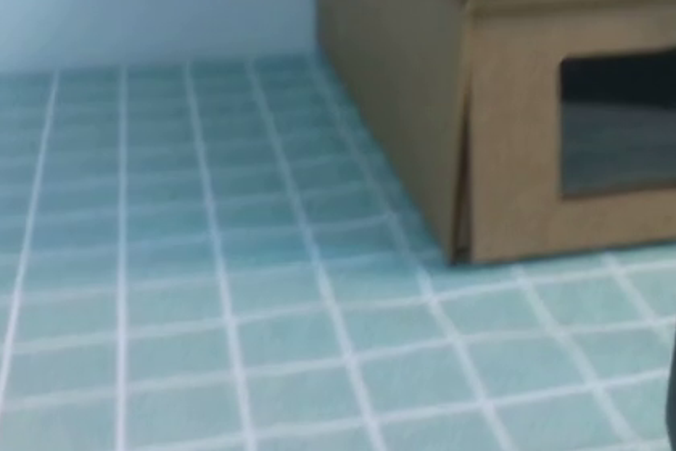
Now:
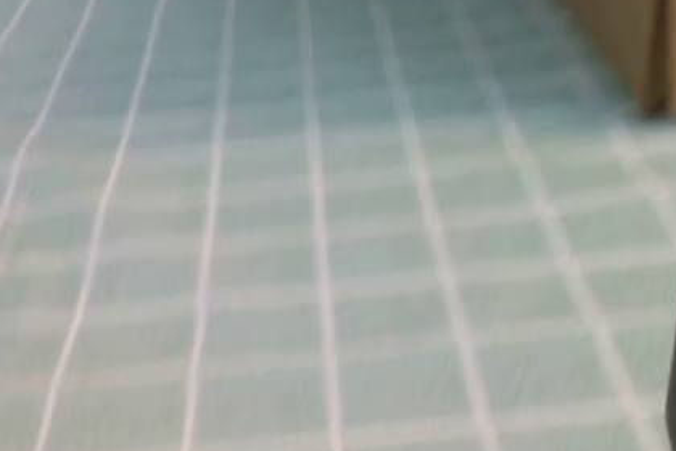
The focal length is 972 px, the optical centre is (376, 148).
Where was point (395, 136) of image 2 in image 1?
[207, 281]
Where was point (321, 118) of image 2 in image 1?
[130, 261]
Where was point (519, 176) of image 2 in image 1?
[327, 324]
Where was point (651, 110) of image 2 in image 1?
[454, 258]
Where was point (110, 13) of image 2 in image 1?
out of view
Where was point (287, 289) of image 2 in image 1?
out of view
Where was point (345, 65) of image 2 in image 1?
[161, 203]
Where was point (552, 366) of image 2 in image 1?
out of view
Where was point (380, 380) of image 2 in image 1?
out of view
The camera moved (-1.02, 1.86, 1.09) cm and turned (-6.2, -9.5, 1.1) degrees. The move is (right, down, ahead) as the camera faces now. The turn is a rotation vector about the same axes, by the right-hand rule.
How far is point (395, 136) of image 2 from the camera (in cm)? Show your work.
Same point in image 1: (207, 281)
Lens distortion: small
Without the rotation = (207, 281) rotated by (6.2, 9.5, -1.1) degrees = (372, 175)
Disparity in y = 175 - 136 = 39 px
Pixels from centre = 175 - 148 = 27 px
Depth = (focal length × move down - pixels from centre × move ahead) / disparity = (972 × 1.86 - 27 × 1.09) / 39 = (1807.92 - 29.43) / 39 = 1778.49 / 39 = 45.6 cm
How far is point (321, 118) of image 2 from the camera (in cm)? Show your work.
Same point in image 1: (130, 261)
Lens distortion: small
Without the rotation = (130, 261) rotated by (6.2, 9.5, -1.1) degrees = (298, 156)
Disparity in y = 156 - 118 = 38 px
Pixels from centre = 156 - 148 = 8 px
Depth = (focal length × move down - pixels from centre × move ahead) / disparity = (972 × 1.86 - 8 × 1.09) / 38 = (1807.92 - 8.72) / 38 = 1799.2 / 38 = 47.3 cm
